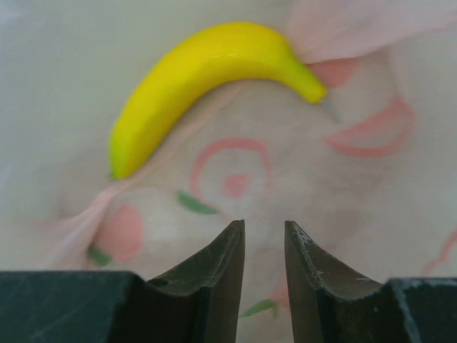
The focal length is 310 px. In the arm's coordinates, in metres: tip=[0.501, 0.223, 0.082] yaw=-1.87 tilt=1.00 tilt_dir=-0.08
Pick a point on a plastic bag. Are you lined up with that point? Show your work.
Plastic bag: pixel (420, 186)
Spot straight below the gripper: (293, 228)
Gap right in the picture ≈ 0.079 m
Gap up in the picture ≈ 0.025 m
Picture right, in the arm's axes = (cos(yaw), sin(yaw)) = (cos(-1.87), sin(-1.87)) = (-0.295, -0.956)
Picture up, in the arm's axes = (-sin(yaw), cos(yaw)) = (0.956, -0.295)
Move = gap right * picture right + gap up * picture up = 0.079 * (-0.295, -0.956) + 0.025 * (0.956, -0.295) = (0.001, -0.083) m
Goal = tip + move = (0.501, 0.223) + (0.001, -0.083) = (0.502, 0.140) m
Length of the move = sqrt(0.001^2 + (-0.083)^2) = 0.083 m
Lined up (within 0.02 m)? 0.083 >= 0.02, so no
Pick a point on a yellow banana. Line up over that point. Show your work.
Yellow banana: pixel (237, 50)
Spot straight below the gripper: (293, 228)
Gap right in the picture ≈ -0.022 m
Gap up in the picture ≈ 0.106 m
Picture right, in the arm's axes = (cos(yaw), sin(yaw)) = (cos(-1.87), sin(-1.87)) = (-0.295, -0.956)
Picture up, in the arm's axes = (-sin(yaw), cos(yaw)) = (0.956, -0.295)
Move = gap right * picture right + gap up * picture up = -0.022 * (-0.295, -0.956) + 0.106 * (0.956, -0.295) = (0.108, -0.010) m
Goal = tip + move = (0.501, 0.223) + (0.108, -0.010) = (0.609, 0.213) m
Length of the move = sqrt(0.108^2 + (-0.010)^2) = 0.108 m
Lined up before the move (within 0.02 m)? 0.108 >= 0.02, so no
